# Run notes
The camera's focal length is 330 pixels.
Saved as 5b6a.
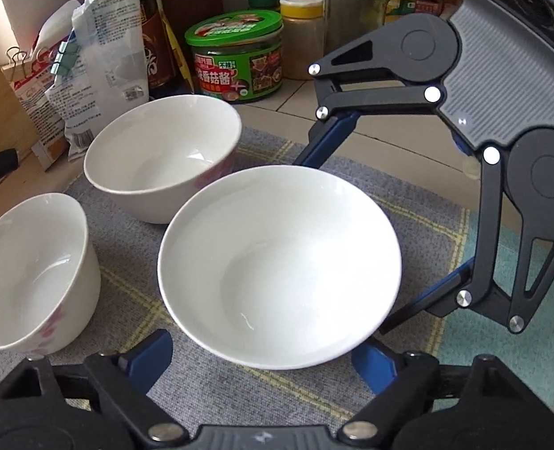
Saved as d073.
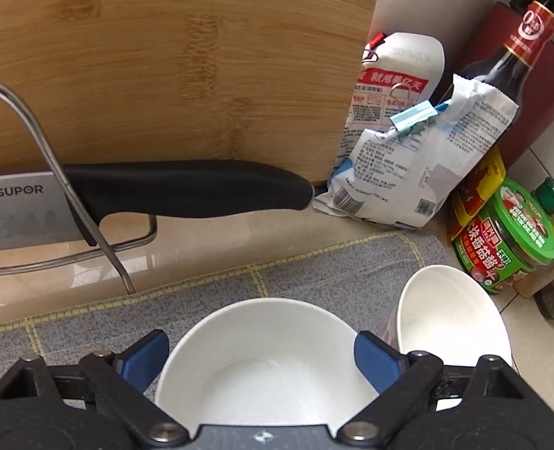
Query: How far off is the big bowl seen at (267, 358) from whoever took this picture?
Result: The depth is 17.1 cm.
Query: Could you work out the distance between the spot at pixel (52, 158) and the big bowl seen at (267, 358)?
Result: approx 14.4 cm
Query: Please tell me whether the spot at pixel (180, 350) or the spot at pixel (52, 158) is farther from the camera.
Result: I'd go with the spot at pixel (180, 350).
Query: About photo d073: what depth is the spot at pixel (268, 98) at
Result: Somewhere near 15.8 cm.
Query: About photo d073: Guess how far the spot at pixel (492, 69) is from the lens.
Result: I'd estimate 21.0 cm.
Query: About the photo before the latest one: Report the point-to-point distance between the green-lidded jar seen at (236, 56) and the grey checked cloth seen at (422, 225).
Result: I'd say 22.4 cm.
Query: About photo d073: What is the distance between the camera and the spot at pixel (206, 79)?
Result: Depth: 13.6 cm.
